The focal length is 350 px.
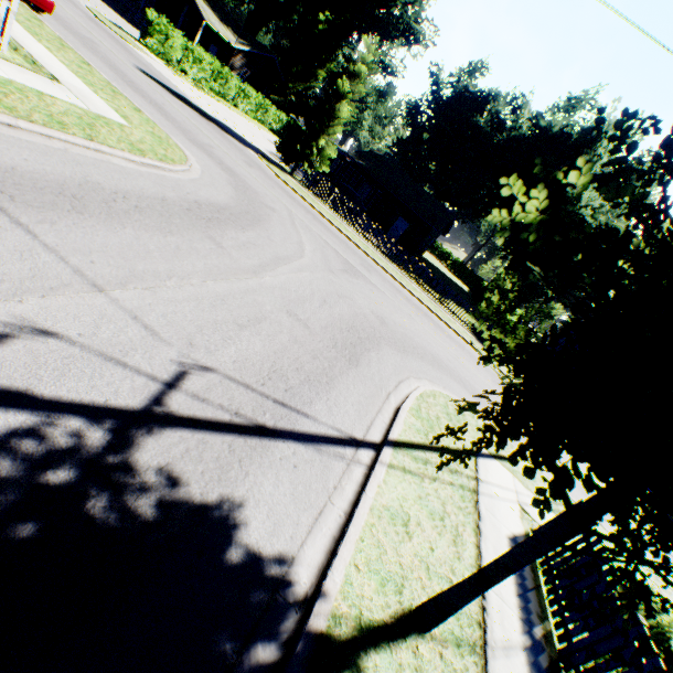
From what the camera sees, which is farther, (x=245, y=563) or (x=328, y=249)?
(x=328, y=249)

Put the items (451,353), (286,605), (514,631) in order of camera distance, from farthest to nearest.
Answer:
1. (451,353)
2. (514,631)
3. (286,605)

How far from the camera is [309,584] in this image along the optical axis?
140 inches

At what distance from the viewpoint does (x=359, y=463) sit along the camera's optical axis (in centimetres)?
547

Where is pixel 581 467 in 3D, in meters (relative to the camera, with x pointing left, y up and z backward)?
(-9.98, -5.30, -14.20)

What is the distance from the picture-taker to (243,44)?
38.5 metres

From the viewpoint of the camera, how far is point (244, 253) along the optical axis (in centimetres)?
882

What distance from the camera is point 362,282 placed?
14.2m

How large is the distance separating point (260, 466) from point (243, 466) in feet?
0.78

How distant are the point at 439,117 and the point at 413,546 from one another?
195 ft

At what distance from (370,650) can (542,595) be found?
4.02m

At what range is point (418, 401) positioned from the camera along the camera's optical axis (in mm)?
8471

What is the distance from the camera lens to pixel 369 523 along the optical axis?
4.50m

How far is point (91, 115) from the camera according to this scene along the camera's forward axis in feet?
29.6

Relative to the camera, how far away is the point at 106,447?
3.32 metres

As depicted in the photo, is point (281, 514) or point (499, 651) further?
point (499, 651)

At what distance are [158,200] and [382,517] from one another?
792 cm

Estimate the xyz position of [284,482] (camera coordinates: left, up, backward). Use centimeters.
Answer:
(63, -176, -430)

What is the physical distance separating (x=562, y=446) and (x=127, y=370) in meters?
4.35

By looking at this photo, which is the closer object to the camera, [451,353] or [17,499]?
[17,499]

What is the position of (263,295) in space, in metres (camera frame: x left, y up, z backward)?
(1.59, 0.91, -7.72)

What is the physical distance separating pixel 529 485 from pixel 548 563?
279 centimetres

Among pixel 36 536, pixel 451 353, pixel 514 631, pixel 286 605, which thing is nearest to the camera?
pixel 36 536
